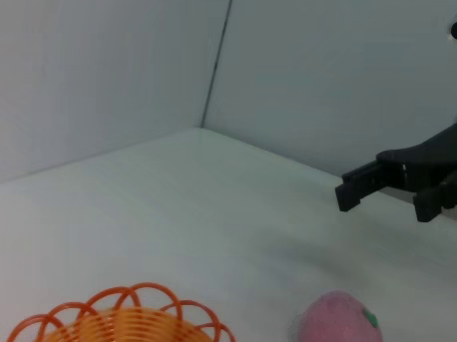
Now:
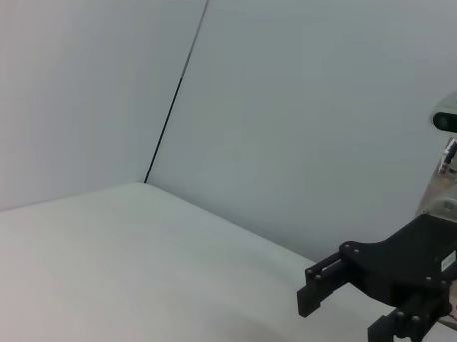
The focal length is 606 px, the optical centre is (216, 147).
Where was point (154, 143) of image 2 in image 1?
[201, 88]
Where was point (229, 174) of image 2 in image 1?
[276, 111]
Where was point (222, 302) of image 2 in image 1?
[273, 226]
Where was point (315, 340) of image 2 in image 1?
[363, 253]
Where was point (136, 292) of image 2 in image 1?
[193, 222]
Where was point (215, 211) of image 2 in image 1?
[265, 147]
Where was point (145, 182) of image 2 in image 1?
[201, 127]
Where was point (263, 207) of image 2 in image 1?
[311, 139]
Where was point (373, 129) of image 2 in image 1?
[412, 51]
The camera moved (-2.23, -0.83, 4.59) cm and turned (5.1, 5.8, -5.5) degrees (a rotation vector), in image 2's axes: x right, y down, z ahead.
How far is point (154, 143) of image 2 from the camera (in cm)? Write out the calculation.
In image 1: (201, 88)
Lens distortion: small
Corrected for the turn = (201, 88) rotated by (-5.1, -5.8, 5.5) degrees = (143, 138)
Parallax in x = 143 − 154 = -11 px
Pixels from centre = 143 − 216 = -73 px
Depth = (focal length × move right − pixels from centre × move ahead) ÷ parallax = (606 × (-2.23) − (-73) × 4.59) ÷ (-11) = (-1351.38 − (-335.07)) ÷ (-11) = -1016.31 ÷ (-11) = 92.4 cm
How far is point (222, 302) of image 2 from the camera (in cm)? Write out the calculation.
In image 1: (273, 226)
Lens distortion: small
Corrected for the turn = (273, 226) rotated by (-5.1, -5.8, 5.5) degrees = (201, 283)
Parallax in x = 201 − 222 = -21 px
Pixels from centre = 201 − 216 = -15 px
Depth = (focal length × move right − pixels from centre × move ahead) ÷ parallax = (606 × (-2.23) − (-15) × 4.59) ÷ (-21) = (-1351.38 − (-68.85)) ÷ (-21) = -1282.53 ÷ (-21) = 61.1 cm
